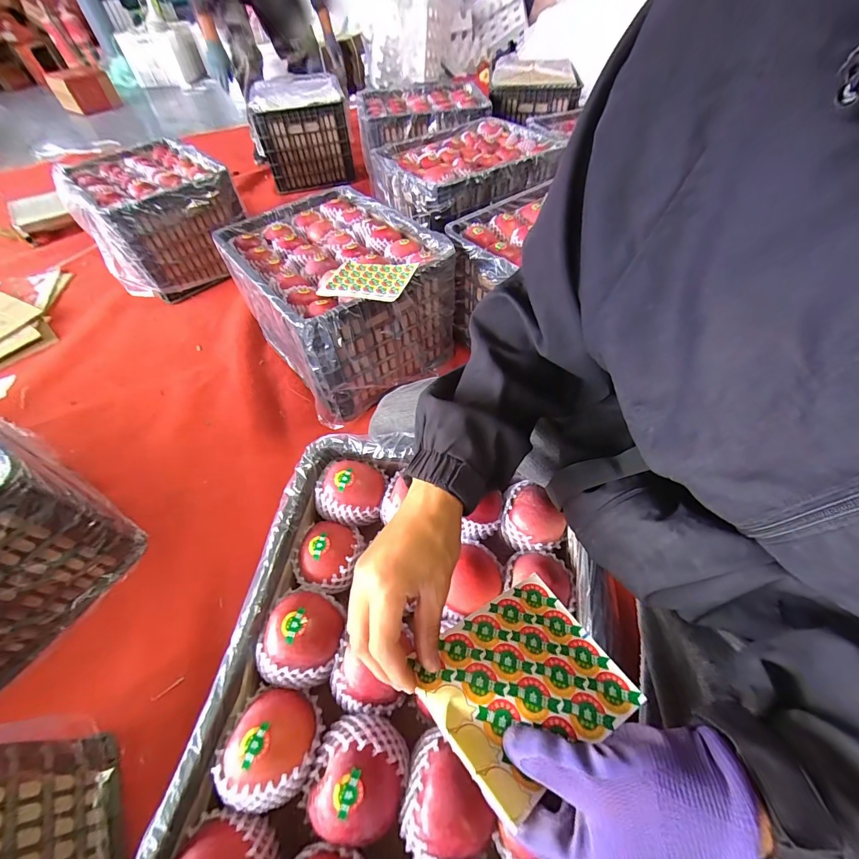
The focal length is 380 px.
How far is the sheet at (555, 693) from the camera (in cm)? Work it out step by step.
Edge pixels: (478, 610), (596, 743)
True span ≈ 13.4 cm
Apparent span = sqrt((596 - 478)^2 + (743 - 610)^2) = 178 px
Distance from the camera = focal length * true span / apparent span = 380 * 13.4 / 178 = 28.6 cm
